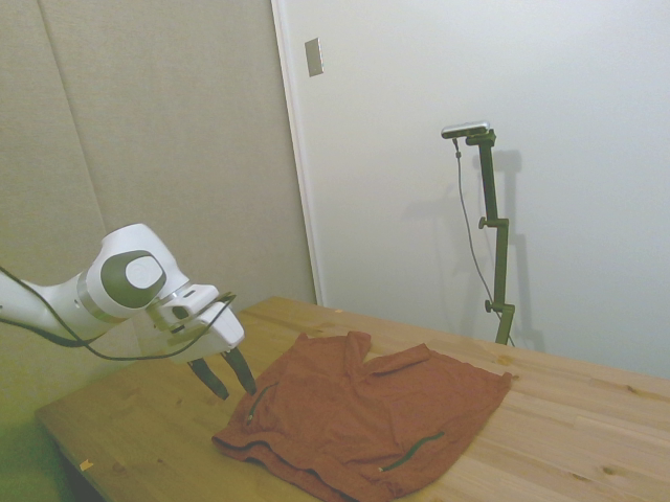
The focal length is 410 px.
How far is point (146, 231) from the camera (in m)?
0.676
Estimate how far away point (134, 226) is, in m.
0.666
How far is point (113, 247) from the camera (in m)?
0.619
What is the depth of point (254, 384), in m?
0.724
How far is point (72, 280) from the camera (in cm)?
59.6
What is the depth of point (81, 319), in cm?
58.3
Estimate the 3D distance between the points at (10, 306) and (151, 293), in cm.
16.7
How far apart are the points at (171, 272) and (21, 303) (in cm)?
20.2
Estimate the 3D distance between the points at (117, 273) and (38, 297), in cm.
12.1
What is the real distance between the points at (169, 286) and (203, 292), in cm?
5.9
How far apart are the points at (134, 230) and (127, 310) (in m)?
0.141
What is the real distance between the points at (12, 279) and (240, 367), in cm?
35.1
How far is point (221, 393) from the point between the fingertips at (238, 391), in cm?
4.1
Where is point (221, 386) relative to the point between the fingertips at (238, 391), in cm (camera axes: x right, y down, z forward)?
-3.7, -0.2, 2.3
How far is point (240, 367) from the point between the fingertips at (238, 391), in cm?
7.3
